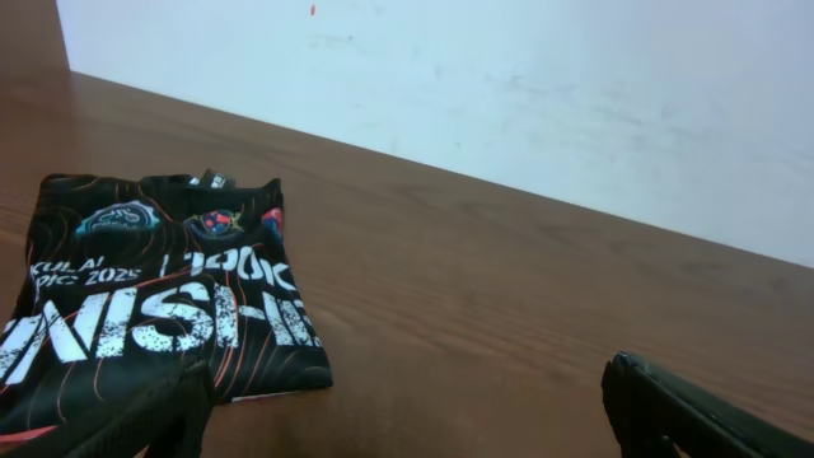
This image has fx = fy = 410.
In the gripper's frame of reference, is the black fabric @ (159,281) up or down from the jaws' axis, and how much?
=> Down 74 mm
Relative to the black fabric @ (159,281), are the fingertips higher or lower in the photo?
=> Lower
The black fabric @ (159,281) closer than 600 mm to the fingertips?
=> Yep
